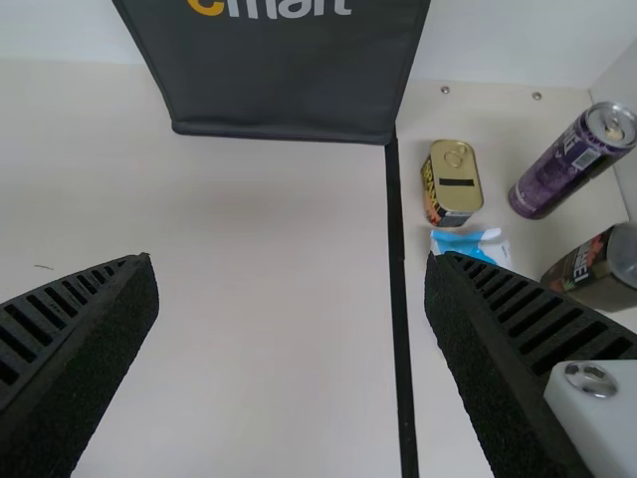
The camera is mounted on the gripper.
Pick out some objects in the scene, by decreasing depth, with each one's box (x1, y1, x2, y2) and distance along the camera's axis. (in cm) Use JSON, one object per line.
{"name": "gold rectangular tin can", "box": [421, 139, 484, 227], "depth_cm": 45.6}
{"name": "blue and white packet", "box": [431, 228, 512, 269], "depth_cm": 45.0}
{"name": "black shopping bag", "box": [113, 0, 429, 144], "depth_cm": 42.8}
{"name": "purple beverage can", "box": [509, 103, 637, 219], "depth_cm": 36.9}

